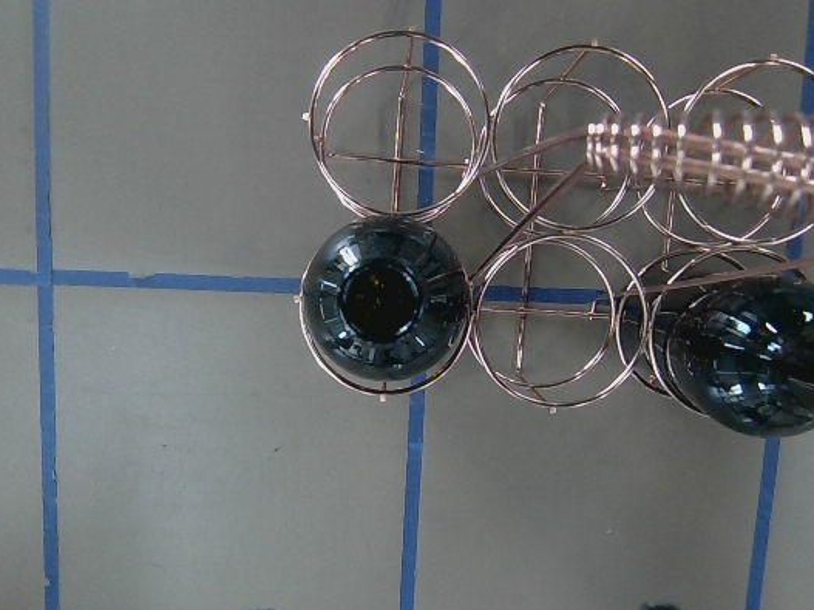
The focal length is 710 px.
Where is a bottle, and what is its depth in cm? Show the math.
Position in the image: (766, 355)
Opposite edges: (768, 436), (782, 275)
Size in the image = sqrt((782 - 768)^2 + (436 - 275)^2) = 162 px
Actual size: about 7.1 cm
Distance from the camera = focal length * actual size / size in the image = 710 * 7.1 / 162 = 31.1 cm
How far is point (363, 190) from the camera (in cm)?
45.5
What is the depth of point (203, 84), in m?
0.445
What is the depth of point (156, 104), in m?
0.446
